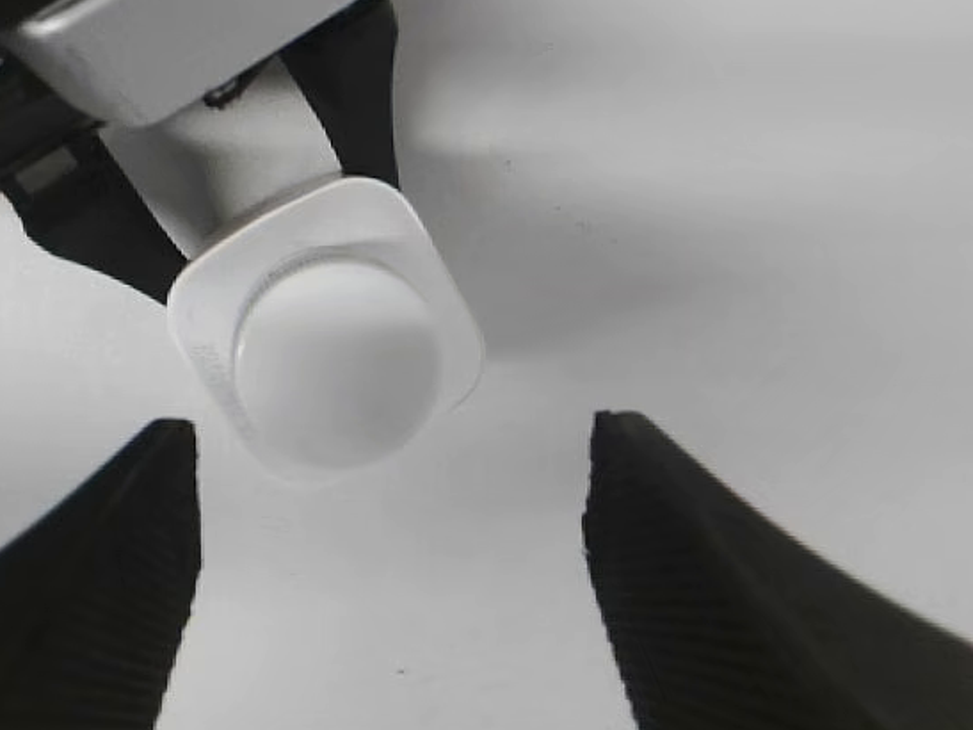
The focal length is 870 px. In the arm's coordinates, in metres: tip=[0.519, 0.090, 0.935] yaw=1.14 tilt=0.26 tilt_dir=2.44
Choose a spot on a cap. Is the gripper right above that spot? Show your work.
Cap: at (337, 355)
Going straight down, the gripper lands at: (379, 400)
Gap right in the image ≈ -0.008 m
Gap up in the image ≈ 0.008 m
Image right, in the arm's axes = (cos(yaw), sin(yaw)) = (cos(1.14), sin(1.14)) = (0.418, 0.909)
Image up, in the arm's axes = (-sin(yaw), cos(yaw)) = (-0.909, 0.418)
Move = gap right × image right + gap up × image up = -0.008 × (0.418, 0.909) + 0.008 × (-0.909, 0.418) = (-0.011, -0.004) m
Target = tip + move = (0.519, 0.090) + (-0.011, -0.004) = (0.508, 0.086) m
Distance to move = √((-0.011)² + (-0.004)²) = 0.012 m
Lined up (within 0.02 m)? 0.012 < 0.02, so yes
